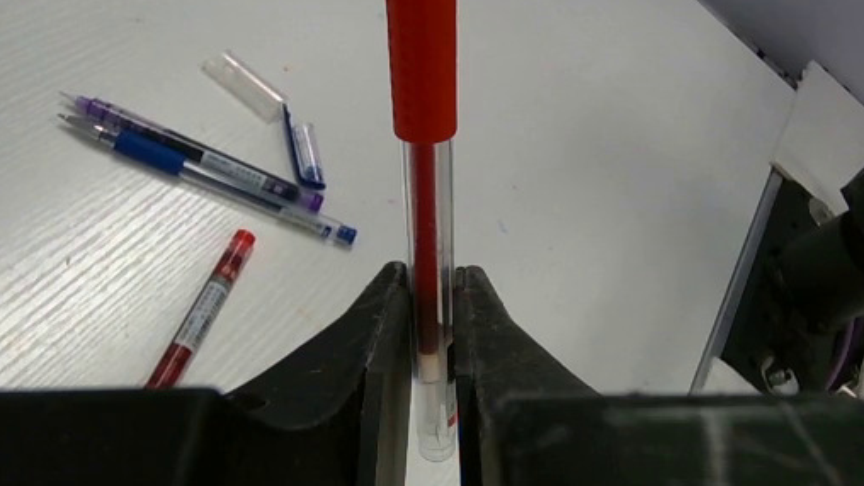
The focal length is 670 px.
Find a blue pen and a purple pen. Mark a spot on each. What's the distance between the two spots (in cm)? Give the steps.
Blue pen: at (133, 145), depth ≈ 28.8 cm
Purple pen: at (109, 114), depth ≈ 29.0 cm
Gap across the image ≈ 1.8 cm
Depth gap = 29.0 - 28.8 = 0.2 cm
Distance = √(gap across the image² + depth gap²) = √(1.8² + 0.2²) = 1.8 cm
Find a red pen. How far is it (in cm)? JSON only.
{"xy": [208, 305], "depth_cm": 27.1}
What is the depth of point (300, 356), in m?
0.09
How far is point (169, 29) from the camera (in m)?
0.33
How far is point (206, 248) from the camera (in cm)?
28.8
